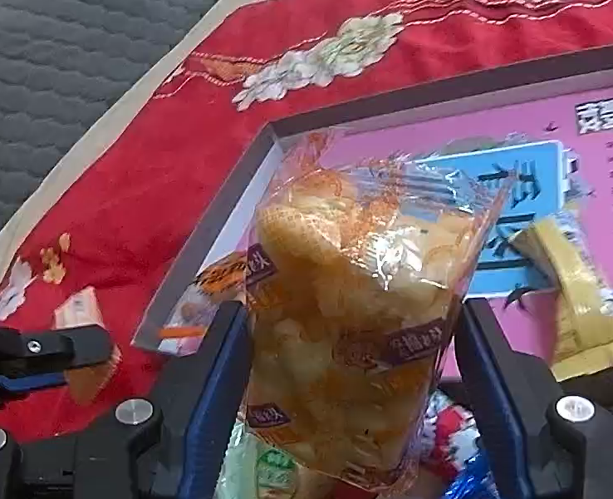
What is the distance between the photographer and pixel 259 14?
2.321 ft

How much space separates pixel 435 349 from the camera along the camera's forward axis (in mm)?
103

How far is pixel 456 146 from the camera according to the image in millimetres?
325

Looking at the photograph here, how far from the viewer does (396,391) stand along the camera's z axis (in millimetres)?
111

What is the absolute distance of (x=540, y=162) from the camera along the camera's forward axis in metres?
0.277

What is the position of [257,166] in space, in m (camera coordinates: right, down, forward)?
(-0.041, -0.066, 0.411)

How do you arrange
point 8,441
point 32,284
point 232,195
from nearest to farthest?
1. point 8,441
2. point 232,195
3. point 32,284

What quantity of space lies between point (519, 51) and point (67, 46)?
0.750m

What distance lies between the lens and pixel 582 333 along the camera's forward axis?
0.160 m

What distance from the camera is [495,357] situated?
3.70 inches

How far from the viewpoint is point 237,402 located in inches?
4.23

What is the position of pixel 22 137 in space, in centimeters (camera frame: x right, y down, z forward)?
(-45.7, -16.0, 70.9)

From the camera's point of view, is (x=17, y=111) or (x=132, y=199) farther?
(x=17, y=111)

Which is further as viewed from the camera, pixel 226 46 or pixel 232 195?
pixel 226 46

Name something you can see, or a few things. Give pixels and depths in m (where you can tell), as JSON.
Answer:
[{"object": "clear chip bag", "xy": [362, 312]}, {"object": "yellow packet", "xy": [591, 312], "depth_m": 0.160}]

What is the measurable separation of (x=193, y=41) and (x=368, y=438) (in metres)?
0.864

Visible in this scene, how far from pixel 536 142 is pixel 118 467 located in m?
0.295
